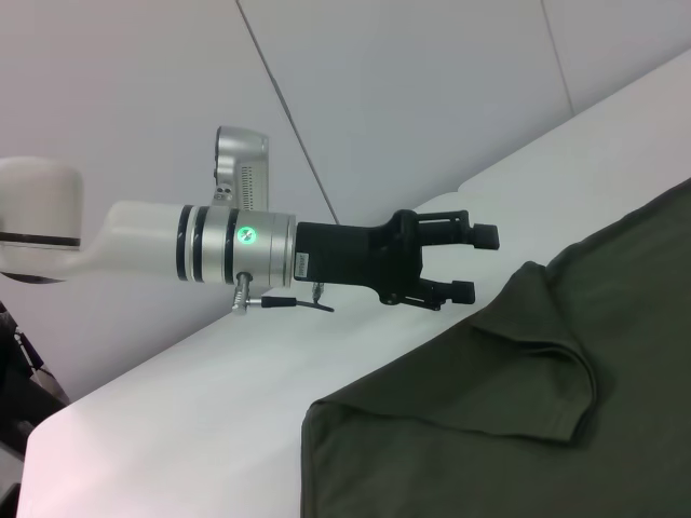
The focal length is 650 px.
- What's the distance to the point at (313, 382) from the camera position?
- 59.2 centimetres.
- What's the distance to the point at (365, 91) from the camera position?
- 85.1 centimetres.
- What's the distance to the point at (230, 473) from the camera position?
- 52.1 centimetres.
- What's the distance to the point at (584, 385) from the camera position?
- 42.2 centimetres.
